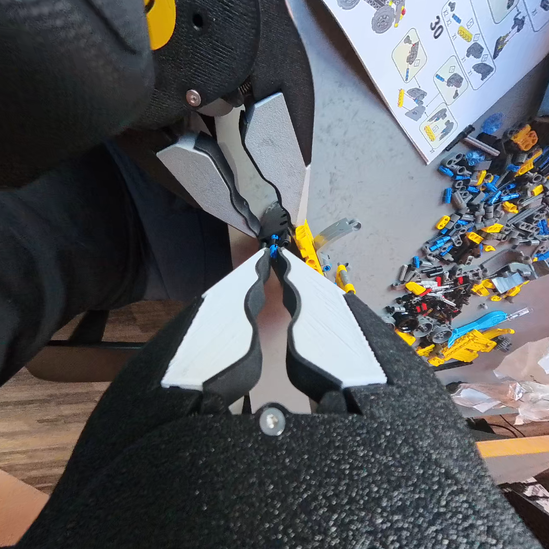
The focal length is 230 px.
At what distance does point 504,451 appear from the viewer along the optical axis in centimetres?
52.2

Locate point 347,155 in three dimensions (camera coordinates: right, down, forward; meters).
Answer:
(0.070, -0.114, 0.220)

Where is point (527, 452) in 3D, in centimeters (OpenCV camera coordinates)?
(57.4, 40.4, 52.2)

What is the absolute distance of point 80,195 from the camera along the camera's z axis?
23.4 cm

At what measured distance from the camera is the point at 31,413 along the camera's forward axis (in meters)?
1.642

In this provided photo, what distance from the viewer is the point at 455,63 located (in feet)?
0.611

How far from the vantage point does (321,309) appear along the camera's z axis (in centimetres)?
8.9

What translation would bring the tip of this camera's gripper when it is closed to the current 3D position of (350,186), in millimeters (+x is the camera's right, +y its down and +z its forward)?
(79, -76, 84)

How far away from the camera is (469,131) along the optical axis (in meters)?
0.210

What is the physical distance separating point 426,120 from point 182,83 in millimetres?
219

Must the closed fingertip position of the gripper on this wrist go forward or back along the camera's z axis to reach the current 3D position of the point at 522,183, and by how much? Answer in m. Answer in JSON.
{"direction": "forward", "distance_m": 0.085}

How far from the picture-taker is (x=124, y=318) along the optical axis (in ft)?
3.993

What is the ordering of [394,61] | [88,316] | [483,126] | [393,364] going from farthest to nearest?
[88,316] > [483,126] > [394,61] > [393,364]

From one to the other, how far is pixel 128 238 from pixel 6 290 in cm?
13.2

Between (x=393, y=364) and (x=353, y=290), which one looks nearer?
(x=393, y=364)

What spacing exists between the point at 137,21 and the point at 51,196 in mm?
251

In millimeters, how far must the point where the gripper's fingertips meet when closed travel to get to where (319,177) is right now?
121

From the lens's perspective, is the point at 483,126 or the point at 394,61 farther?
the point at 483,126

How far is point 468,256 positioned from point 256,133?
0.310m

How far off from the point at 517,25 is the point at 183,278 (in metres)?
0.443

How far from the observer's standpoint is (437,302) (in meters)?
0.335

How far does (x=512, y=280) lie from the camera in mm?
312

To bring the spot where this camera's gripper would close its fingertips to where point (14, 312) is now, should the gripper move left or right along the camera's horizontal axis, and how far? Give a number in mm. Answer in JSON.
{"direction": "left", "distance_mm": 223}

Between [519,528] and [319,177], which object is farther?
[319,177]

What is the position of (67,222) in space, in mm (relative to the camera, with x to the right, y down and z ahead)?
(-202, -51, 224)

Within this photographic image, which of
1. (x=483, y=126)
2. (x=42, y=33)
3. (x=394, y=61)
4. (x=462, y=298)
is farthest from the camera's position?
(x=462, y=298)

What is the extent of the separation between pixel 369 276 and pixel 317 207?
123 mm
